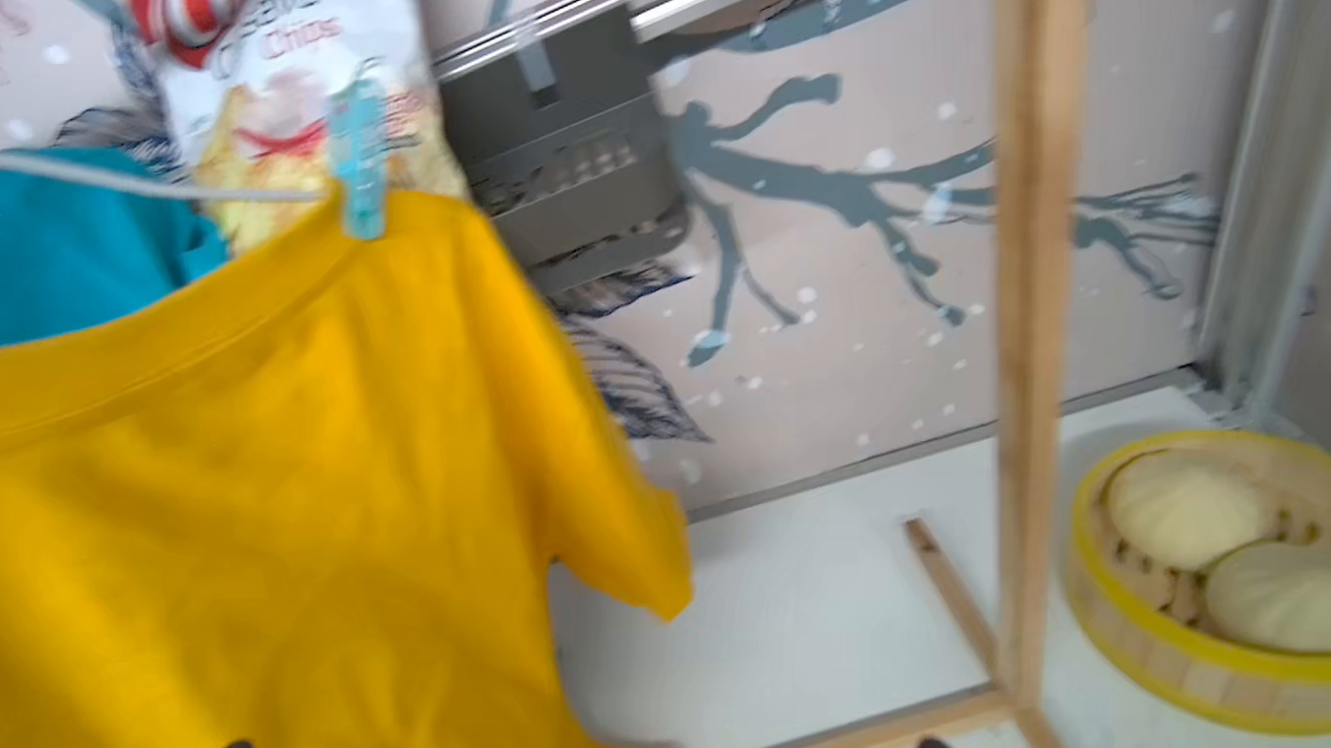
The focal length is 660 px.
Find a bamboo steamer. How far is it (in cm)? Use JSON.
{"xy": [1137, 601], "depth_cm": 38.7}
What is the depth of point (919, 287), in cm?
56.2
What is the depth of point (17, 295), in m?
0.29
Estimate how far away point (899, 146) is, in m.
0.50
